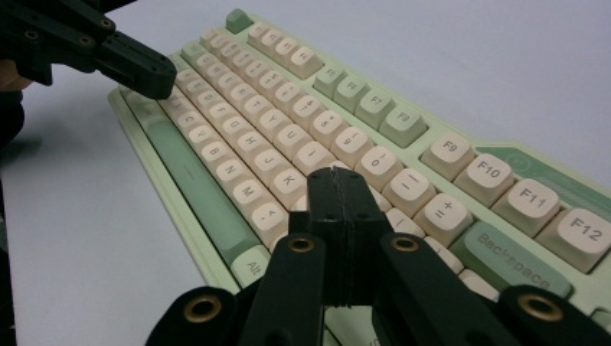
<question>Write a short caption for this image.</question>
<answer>Robot gripper over a pastel keyboard</answer>
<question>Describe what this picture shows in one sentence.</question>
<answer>A green and cream keyboard sits on a pale surface, with black gripper parts in the foreground and another black mechanical part at the upper left.</answer>
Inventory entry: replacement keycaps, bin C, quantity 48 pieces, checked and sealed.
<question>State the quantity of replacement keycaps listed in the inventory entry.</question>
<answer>The entry lists 48 pieces.</answer>
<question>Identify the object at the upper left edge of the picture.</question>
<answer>It is a black mechanical part that looks like a robot gripper finger.</answer>
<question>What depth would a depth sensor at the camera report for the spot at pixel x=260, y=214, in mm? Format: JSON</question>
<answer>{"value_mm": 147}</answer>
